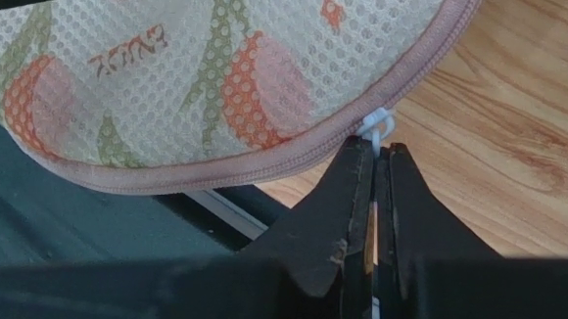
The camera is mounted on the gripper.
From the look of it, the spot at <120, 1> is 15.7 centimetres from the camera.
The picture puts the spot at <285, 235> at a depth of 8.9 centimetres.
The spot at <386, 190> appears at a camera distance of 10.7 centimetres.
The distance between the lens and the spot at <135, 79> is 16.0 centimetres.
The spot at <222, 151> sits 15.2 centimetres from the camera.
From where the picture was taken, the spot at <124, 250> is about 27.0 centimetres away.
